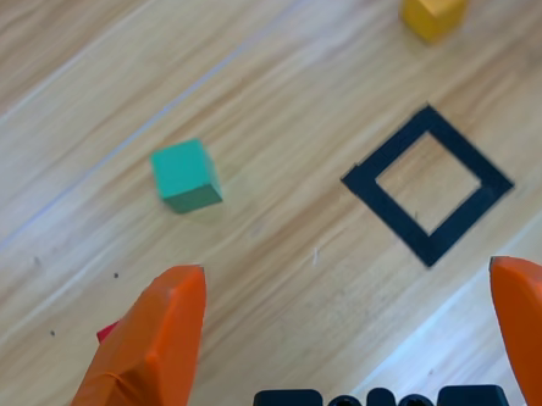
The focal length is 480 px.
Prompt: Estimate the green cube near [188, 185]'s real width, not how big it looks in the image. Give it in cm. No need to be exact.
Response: 4 cm

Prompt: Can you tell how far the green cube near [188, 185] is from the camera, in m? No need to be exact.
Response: 0.36 m

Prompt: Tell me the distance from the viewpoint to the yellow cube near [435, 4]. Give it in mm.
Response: 388 mm

